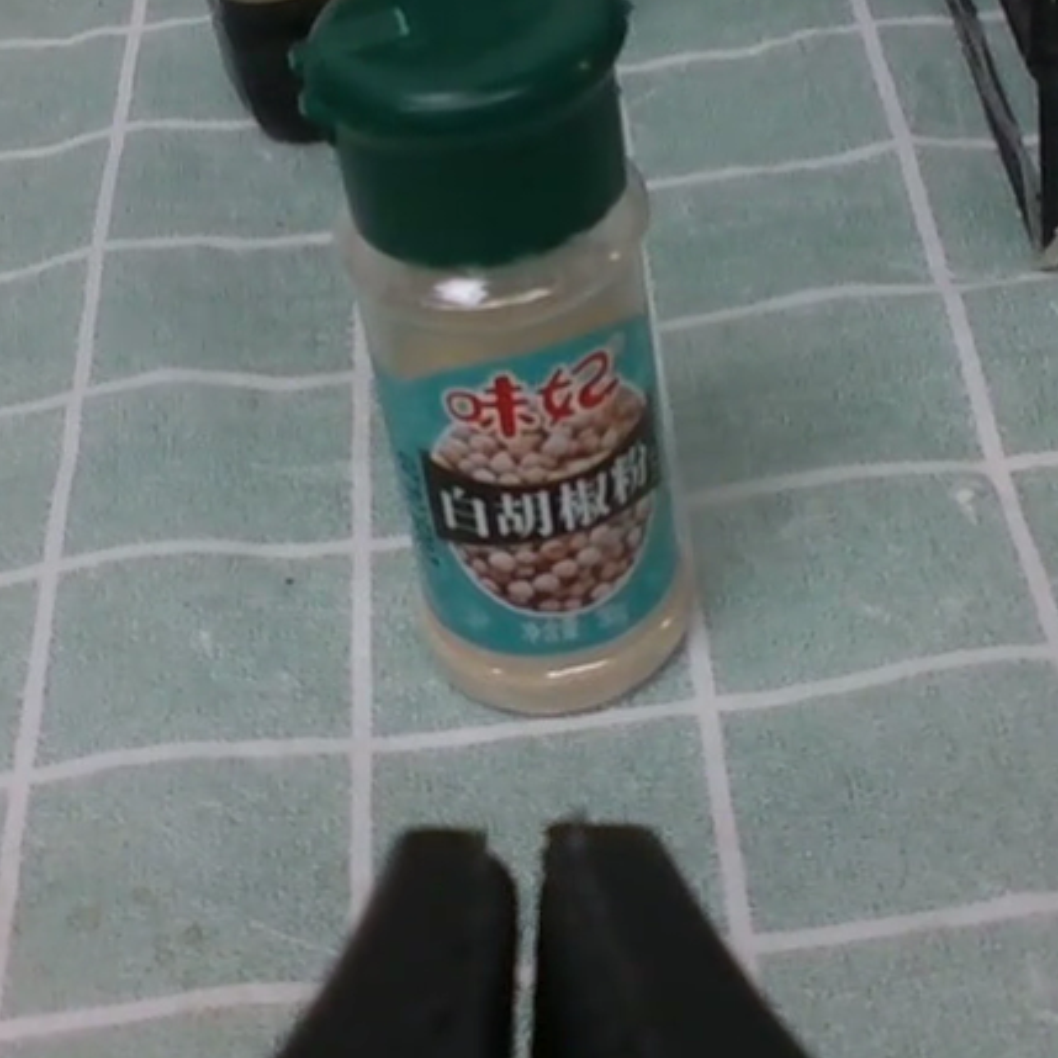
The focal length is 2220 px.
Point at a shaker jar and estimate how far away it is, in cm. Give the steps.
Position in the image: (514, 336)
Endpoints: (368, 344), (650, 314)
Size in the image = √((650 - 368)² + (344 - 314)²) = 284 px
Physical size ≈ 3.5 cm
Distance = focal length × physical size / size in the image = 2220 × 3.5 / 284 = 27.4 cm
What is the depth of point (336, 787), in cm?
30.3
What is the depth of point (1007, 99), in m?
0.395
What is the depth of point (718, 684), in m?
0.308
